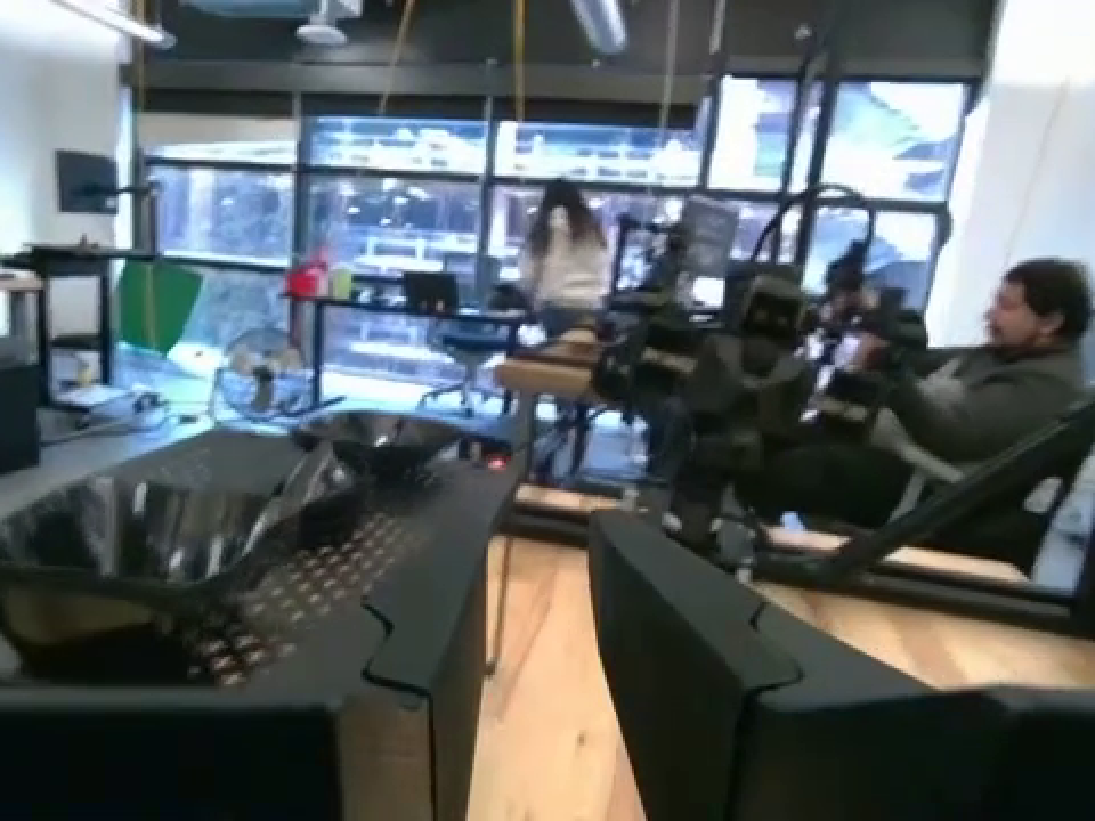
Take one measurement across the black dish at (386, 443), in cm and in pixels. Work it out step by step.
Actual size ~ 9.4 cm
Edges: (292, 435), (442, 452)
Size in the image = sqrt((442 - 292)**2 + (452 - 435)**2) = 151 px
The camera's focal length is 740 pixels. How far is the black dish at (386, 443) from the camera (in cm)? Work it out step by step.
Depth = focal length * actual size / size in the image = 740 * 9.4 / 151 = 46.1 cm
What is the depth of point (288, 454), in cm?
49.4
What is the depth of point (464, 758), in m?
0.080
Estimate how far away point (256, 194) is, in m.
4.881
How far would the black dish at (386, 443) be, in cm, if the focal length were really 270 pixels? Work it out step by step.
Depth = focal length * actual size / size in the image = 270 * 9.4 / 151 = 16.8 cm
